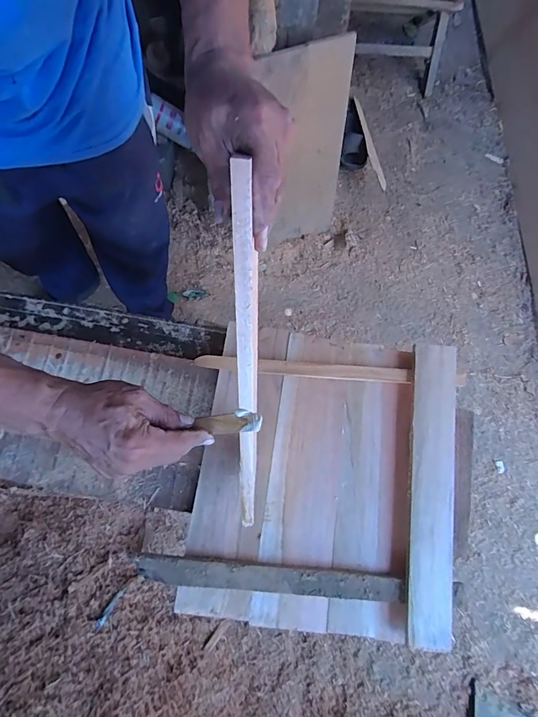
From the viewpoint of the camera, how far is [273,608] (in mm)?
558

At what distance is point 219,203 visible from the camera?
0.959ft

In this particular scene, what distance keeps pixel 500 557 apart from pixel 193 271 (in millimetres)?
1241

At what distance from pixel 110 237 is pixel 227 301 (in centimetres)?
53.2

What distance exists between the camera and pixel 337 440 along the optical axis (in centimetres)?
62.2

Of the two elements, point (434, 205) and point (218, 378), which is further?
point (434, 205)

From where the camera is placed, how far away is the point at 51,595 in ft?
2.827

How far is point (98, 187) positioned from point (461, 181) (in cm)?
138.7

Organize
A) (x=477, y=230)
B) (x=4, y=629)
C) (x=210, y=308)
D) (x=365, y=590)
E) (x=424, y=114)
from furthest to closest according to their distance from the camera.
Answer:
1. (x=424, y=114)
2. (x=477, y=230)
3. (x=210, y=308)
4. (x=4, y=629)
5. (x=365, y=590)

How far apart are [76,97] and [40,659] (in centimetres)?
100.0

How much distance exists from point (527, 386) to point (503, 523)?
421 mm

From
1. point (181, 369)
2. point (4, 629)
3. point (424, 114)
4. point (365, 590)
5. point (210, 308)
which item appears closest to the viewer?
point (365, 590)

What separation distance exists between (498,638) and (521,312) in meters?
0.969

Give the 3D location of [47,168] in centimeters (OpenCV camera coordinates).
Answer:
(-32.3, -27.7, 55.9)

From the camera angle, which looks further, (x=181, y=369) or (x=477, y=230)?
(x=477, y=230)

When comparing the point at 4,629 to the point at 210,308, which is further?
the point at 210,308

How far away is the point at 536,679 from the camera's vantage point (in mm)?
996

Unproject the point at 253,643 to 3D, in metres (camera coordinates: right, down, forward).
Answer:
(-0.041, 0.731, 0.982)

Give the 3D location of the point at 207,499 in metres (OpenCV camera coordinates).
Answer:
(-0.094, 0.213, 0.581)

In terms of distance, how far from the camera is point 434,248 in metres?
1.355

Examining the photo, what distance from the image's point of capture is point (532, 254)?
143.3 cm

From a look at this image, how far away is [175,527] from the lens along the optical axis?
3.440ft

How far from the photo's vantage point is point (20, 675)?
29.34 inches
